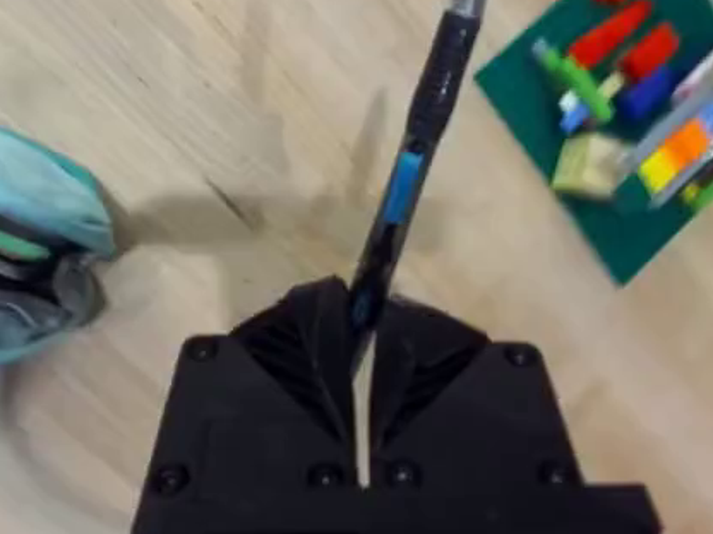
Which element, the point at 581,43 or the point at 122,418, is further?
the point at 581,43

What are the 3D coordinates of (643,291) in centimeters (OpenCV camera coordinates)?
(18.2, 1.6, 39.7)

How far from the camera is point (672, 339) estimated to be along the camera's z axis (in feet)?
1.33

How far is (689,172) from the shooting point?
31.9 centimetres

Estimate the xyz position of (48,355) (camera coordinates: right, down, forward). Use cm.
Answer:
(-15.0, 4.3, 30.6)

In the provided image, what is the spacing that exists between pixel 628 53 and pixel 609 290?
5.56 inches

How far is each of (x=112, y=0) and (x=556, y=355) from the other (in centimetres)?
31.3

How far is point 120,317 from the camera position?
314 millimetres

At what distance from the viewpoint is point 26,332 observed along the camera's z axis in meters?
0.26

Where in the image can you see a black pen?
(413, 141)

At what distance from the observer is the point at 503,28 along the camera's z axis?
35.6 centimetres

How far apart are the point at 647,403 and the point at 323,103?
279 millimetres

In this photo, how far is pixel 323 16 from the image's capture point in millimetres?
329

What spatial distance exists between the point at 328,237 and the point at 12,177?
0.16 meters

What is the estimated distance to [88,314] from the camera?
1.017 ft

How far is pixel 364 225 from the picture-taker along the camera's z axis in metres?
0.34

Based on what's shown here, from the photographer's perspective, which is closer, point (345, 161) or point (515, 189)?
point (345, 161)

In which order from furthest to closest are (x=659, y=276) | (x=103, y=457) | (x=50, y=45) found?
1. (x=659, y=276)
2. (x=103, y=457)
3. (x=50, y=45)
